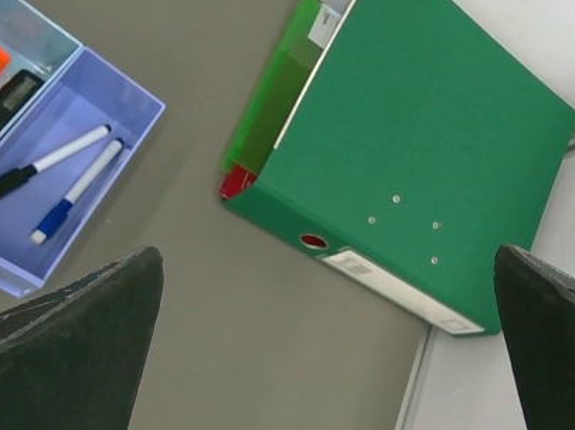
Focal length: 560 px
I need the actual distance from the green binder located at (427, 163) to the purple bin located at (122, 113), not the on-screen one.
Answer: 28.7cm.
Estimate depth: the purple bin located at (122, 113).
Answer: 48.2cm.
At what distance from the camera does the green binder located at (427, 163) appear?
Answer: 54.1cm.
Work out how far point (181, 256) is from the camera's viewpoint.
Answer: 50.4cm.
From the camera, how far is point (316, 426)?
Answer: 53.1cm.
